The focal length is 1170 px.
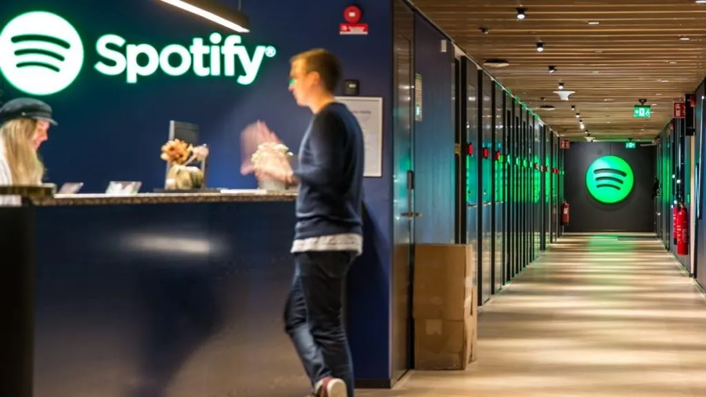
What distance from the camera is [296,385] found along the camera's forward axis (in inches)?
252

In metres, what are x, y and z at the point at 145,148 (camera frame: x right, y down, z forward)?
(-1.31, -0.32, 7.42)

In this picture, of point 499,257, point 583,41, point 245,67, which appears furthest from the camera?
point 499,257

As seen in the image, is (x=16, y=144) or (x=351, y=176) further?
(x=16, y=144)

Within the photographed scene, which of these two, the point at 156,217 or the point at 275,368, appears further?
the point at 275,368

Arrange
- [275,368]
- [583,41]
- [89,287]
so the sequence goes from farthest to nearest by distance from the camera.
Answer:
1. [583,41]
2. [275,368]
3. [89,287]

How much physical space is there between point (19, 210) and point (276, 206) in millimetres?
2544

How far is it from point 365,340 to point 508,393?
3.01 ft

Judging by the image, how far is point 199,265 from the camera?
5062mm

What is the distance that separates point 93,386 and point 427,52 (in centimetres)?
535

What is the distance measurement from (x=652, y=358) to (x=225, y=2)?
4.08 meters

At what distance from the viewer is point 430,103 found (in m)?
9.05

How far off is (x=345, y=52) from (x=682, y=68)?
8.18 m

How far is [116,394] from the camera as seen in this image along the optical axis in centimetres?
421

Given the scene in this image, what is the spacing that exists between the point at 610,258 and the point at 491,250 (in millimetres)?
8922

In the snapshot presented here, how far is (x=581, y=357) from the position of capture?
861cm

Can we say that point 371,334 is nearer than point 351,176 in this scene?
No

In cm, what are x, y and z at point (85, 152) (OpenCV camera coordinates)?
(-170, -29, 746)

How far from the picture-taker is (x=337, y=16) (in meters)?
7.09

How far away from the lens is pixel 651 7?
31.4 ft

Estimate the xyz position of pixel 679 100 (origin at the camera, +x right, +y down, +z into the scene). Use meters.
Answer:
(5.26, -1.58, 18.94)

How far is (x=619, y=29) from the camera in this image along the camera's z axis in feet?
35.3

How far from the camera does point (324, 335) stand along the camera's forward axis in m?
5.07
